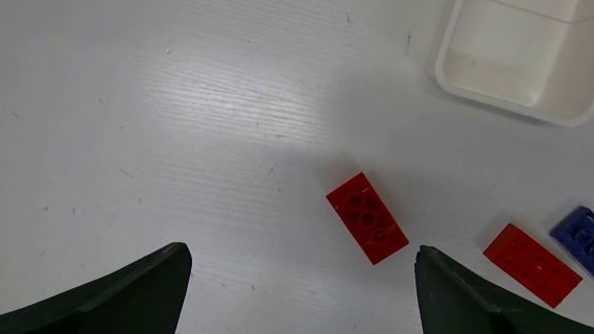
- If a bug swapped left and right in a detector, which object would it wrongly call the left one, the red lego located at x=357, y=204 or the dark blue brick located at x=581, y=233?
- the dark blue brick
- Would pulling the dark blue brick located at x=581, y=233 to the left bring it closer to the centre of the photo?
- yes
